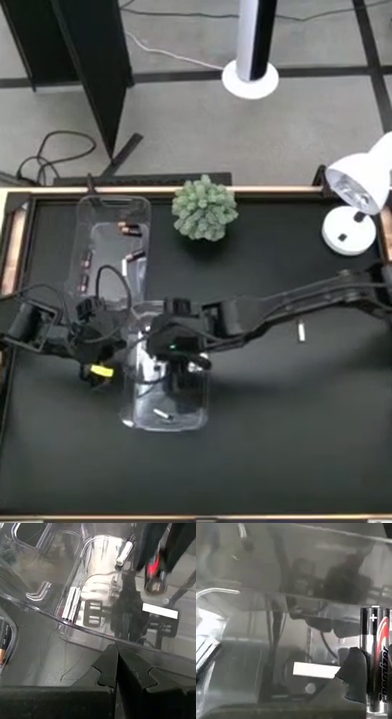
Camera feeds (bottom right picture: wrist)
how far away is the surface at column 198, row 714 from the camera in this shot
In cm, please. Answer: That's 18.2 cm.
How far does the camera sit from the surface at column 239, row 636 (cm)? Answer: 19.7 cm.
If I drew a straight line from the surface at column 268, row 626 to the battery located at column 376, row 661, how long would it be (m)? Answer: approx 0.124 m
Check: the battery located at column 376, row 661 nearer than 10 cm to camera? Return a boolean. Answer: True
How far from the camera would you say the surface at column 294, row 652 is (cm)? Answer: 18.7 cm or so.
